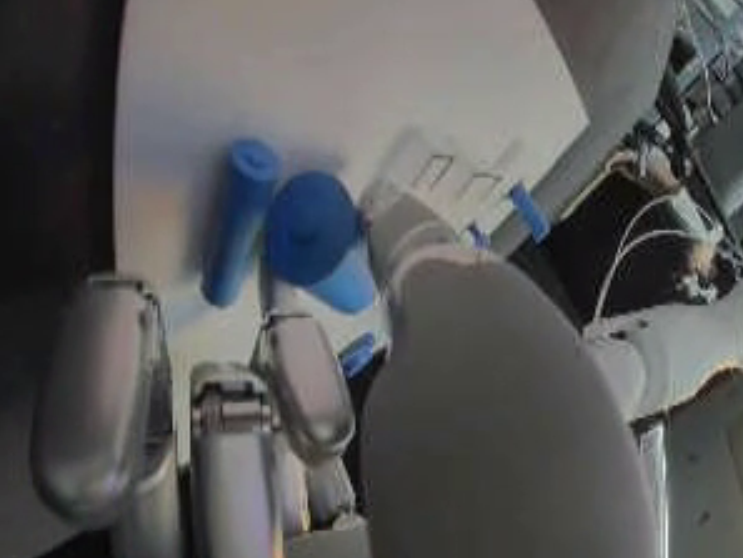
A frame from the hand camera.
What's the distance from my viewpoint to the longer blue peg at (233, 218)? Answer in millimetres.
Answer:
86 mm
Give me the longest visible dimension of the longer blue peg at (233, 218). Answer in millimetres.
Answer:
47 mm
